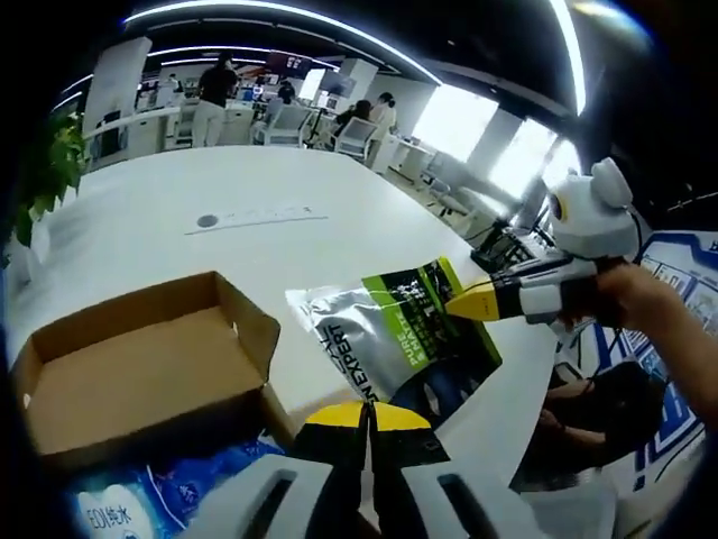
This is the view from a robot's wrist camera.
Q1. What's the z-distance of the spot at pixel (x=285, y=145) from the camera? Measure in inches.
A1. 79.8 inches

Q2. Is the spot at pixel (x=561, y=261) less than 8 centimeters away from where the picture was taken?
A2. no

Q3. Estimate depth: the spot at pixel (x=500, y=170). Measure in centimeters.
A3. 329.0 centimeters

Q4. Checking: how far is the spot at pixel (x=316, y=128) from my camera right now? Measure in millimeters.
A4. 2823 millimeters

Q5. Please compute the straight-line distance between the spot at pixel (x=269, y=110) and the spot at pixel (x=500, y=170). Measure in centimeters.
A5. 369.0 centimeters

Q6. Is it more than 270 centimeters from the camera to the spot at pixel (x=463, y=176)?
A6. yes

